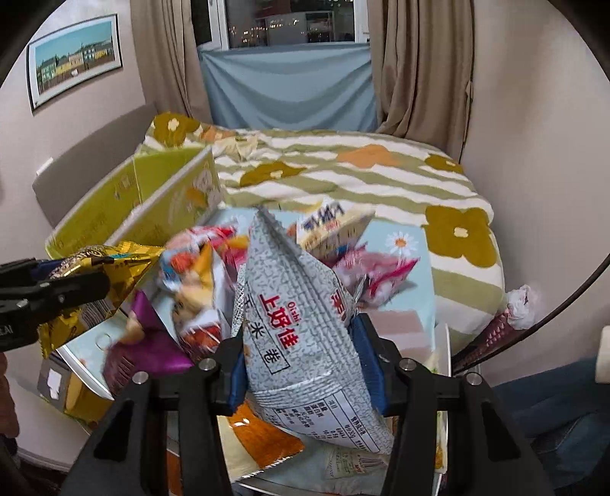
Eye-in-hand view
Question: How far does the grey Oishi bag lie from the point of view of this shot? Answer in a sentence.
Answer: I'd estimate 76 millimetres.

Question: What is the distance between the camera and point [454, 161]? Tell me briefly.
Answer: Looks like 925 millimetres.

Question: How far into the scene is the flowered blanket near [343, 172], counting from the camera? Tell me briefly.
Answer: 825 millimetres or so.

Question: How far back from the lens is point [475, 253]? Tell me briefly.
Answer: About 526 millimetres.

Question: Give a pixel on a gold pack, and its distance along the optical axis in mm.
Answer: [122, 263], 141 millimetres

